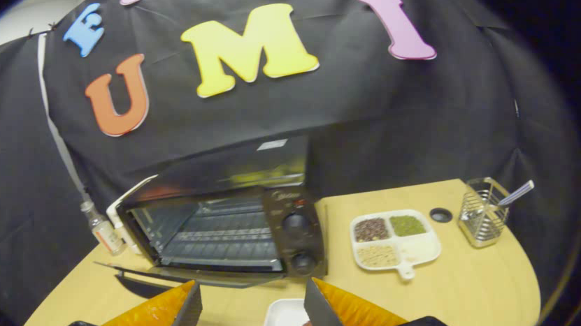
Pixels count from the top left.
camera depth of the black toaster oven @ column 226, row 220	49 centimetres
the spot at pixel column 118, row 196 camera distance	74 centimetres
the spot at pixel column 370, row 272 compared to the spot at pixel column 419, row 303, nearer	the spot at pixel column 419, row 303
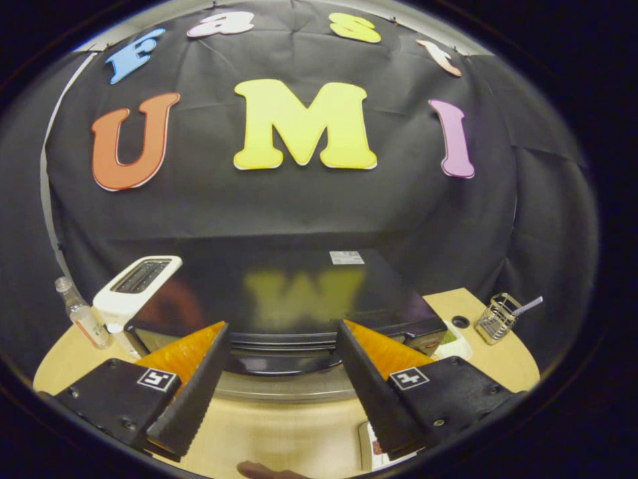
camera depth of the glossy black box-shaped toaster oven @ column 286, row 293	23 centimetres
the white slot toaster @ column 136, row 290 camera distance	24 centimetres
the spot at pixel column 434, row 193 compared to the spot at pixel column 397, row 353, nearer	the spot at pixel column 397, row 353
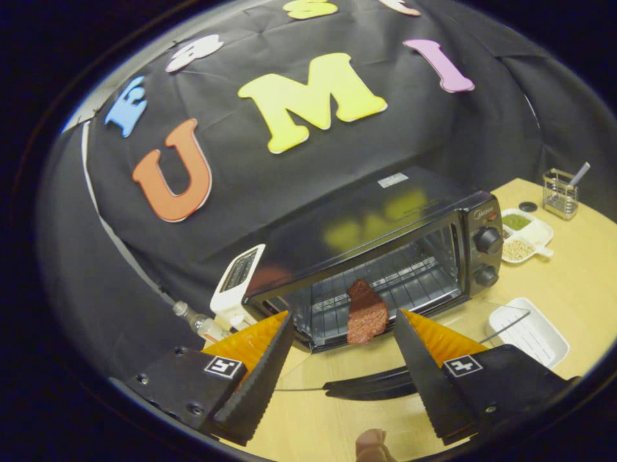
camera depth of the white toaster @ column 238, row 282	35 centimetres
the spot at pixel column 505, row 274 camera distance	23 centimetres
the spot at pixel column 354, row 246 compared to the spot at pixel column 297, row 382, nearer	the spot at pixel column 354, row 246
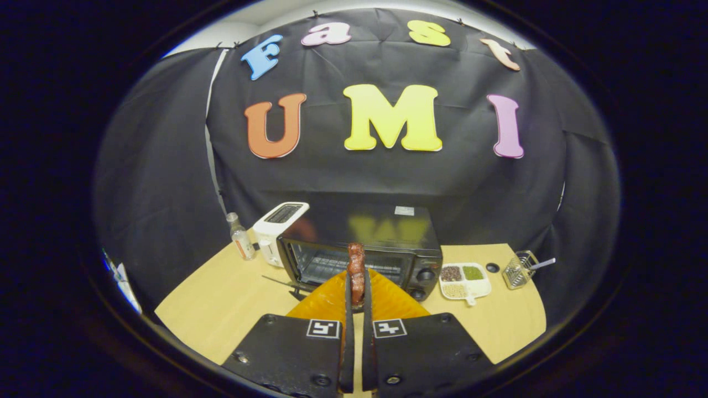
camera depth of the spot at pixel column 472, row 144	53 centimetres
the spot at pixel column 409, row 226 camera distance	38 centimetres
the divided dish @ column 465, row 281 compared to the toaster oven @ column 364, row 239, nearer	the toaster oven
